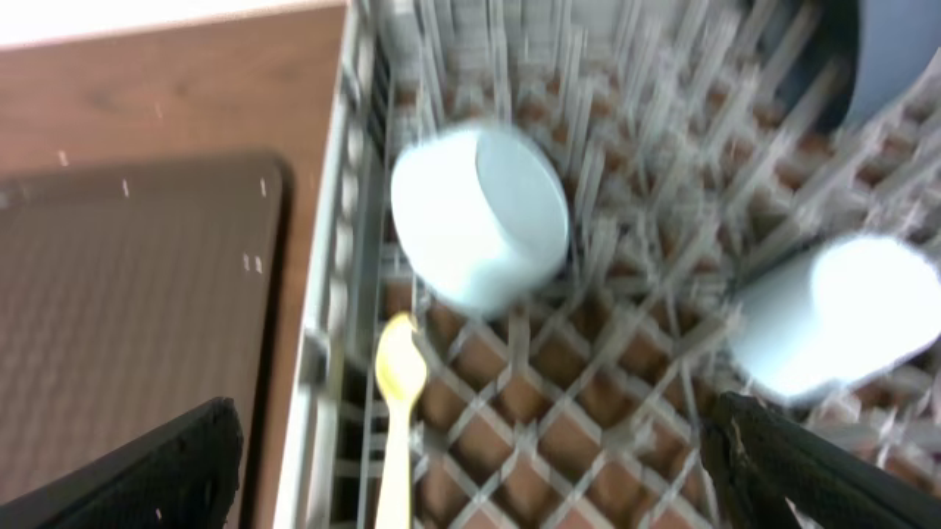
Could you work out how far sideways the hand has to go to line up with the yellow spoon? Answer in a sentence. Lining my fingers up with the yellow spoon takes a sideways move of 0.043 m to the left.
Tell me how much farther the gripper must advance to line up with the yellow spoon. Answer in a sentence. For the fingertips to be even with the yellow spoon, the arm must advance 0.177 m.
